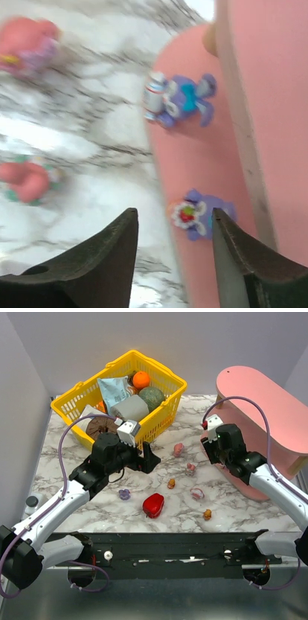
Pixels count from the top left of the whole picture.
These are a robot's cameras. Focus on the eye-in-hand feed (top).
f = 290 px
the purple plastic rabbit figurine at [196, 214] offset from the gripper tips along pointing direction (centimeters) ... 5.7
the purple plastic rabbit figurine at [196, 214] sideways correction (centimeters; use signs: + is left) ... -1.5
